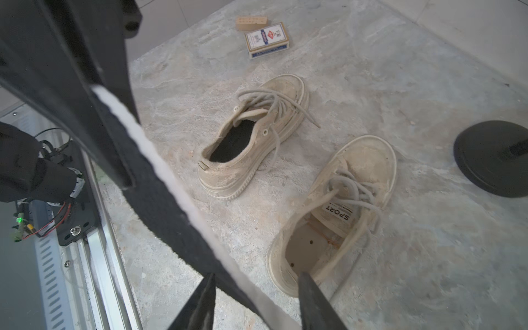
gripper pushed 60 millimeters where it points... still short of the beige shoe at pixel (328, 222)? Answer yes or no. Answer: yes
teleop check: sideways distance from claw to the beige shoe at pixel (328, 222)? Give it in mm. Answer: right by 95 millimeters
